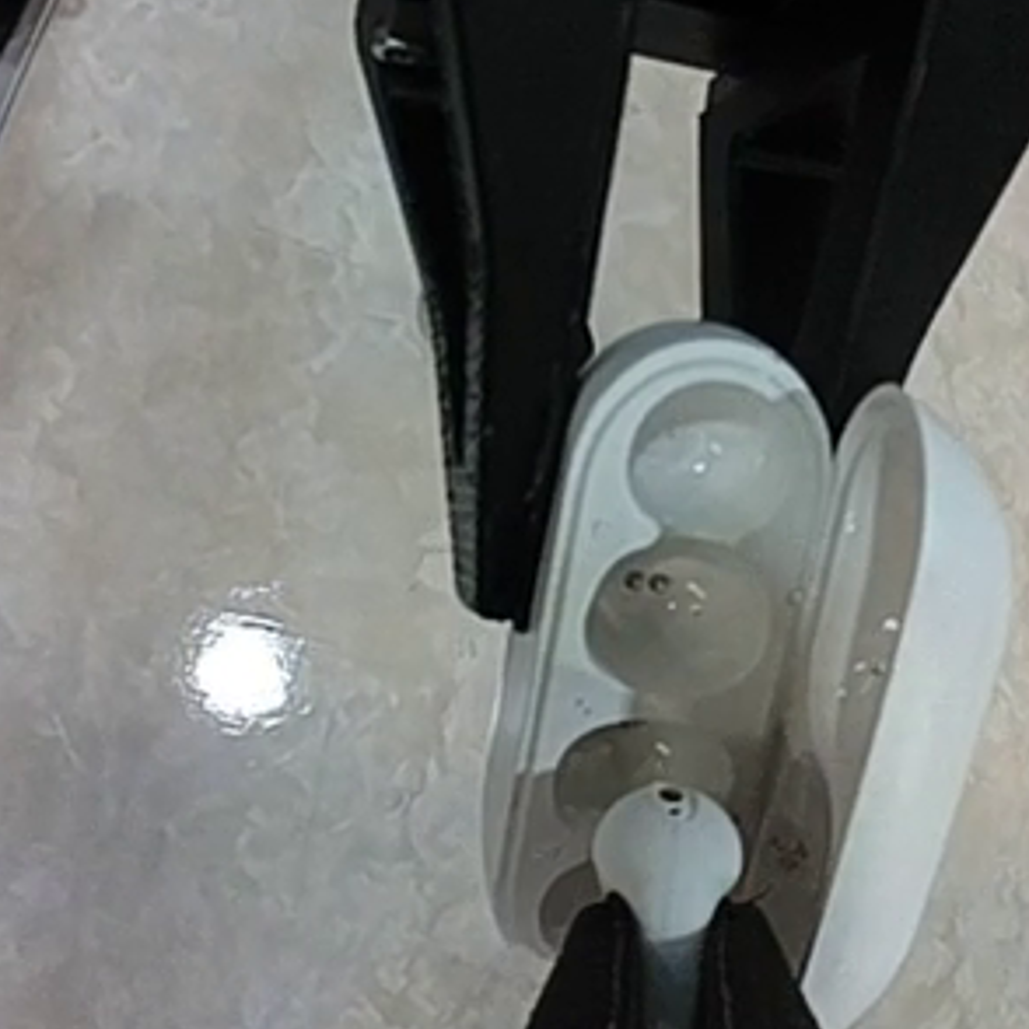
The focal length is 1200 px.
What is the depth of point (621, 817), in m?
0.093
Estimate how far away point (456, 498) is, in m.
0.114
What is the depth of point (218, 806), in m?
0.369
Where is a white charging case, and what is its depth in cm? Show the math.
Pixel: (768, 621)
Edges: (532, 612), (973, 737)
Size in the image = √((973 − 532)² + (737 − 612)²) = 458 px
Physical size ≈ 3.9 cm
Depth = focal length × physical size / size in the image = 1200 × 3.9 / 458 = 10.2 cm
